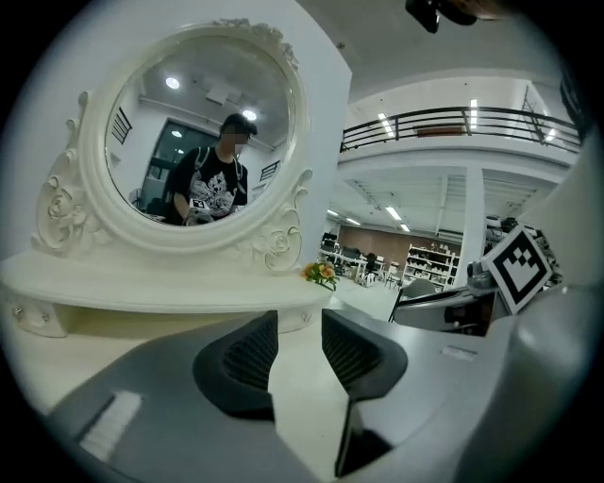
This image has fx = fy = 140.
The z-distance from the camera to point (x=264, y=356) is 7.7 cm.
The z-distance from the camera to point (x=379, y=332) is 6.2 cm.
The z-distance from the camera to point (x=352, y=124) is 281.2 cm.
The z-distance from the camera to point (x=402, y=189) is 295.8 cm.
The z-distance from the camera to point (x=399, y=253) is 501.7 cm.
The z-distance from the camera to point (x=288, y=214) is 37.1 cm.
